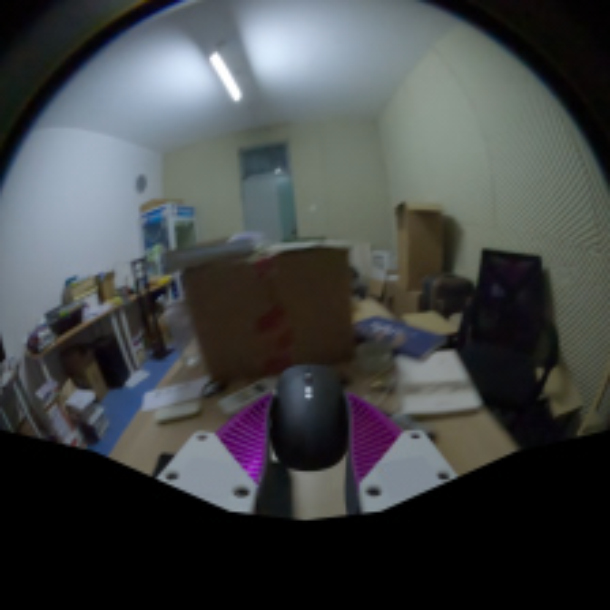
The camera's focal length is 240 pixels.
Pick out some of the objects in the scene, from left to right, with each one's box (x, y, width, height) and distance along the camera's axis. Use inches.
wooden desk: [25, 302, 114, 79], 72.5 in
brown cardboard box: [98, 272, 16, 30], 73.0 in
wooden desk: [109, 362, 408, 158], 11.3 in
white paper: [142, 376, 68, 35], 20.4 in
brown cardboard box: [182, 248, 172, 133], 21.8 in
blue book: [354, 319, 93, 40], 25.6 in
brown cardboard box: [381, 275, 41, 41], 91.8 in
brown cardboard box: [395, 202, 49, 89], 73.6 in
white book: [395, 349, 87, 65], 17.7 in

